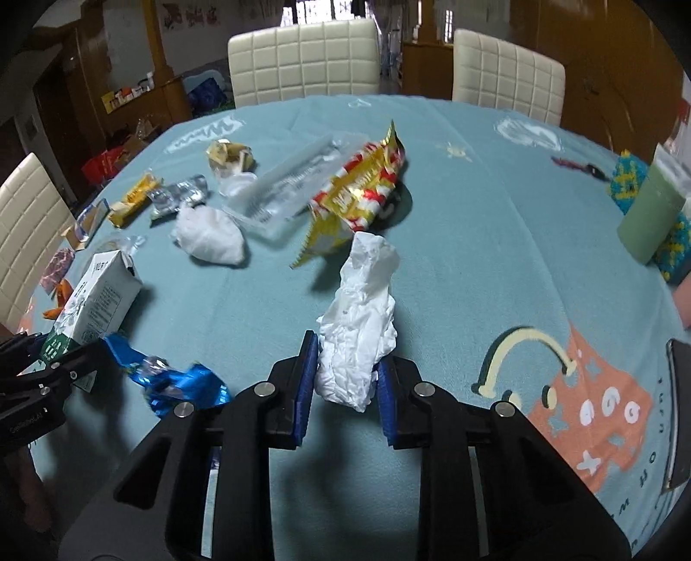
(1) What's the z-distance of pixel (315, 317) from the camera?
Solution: about 15.7 centimetres
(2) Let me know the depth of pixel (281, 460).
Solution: about 10.6 centimetres
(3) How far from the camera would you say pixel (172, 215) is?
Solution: about 23.5 centimetres
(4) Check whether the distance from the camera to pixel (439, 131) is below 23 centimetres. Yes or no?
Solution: no
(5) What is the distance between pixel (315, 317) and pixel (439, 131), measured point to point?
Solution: about 33.0 centimetres
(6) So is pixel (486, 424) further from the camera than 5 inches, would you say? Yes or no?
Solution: no
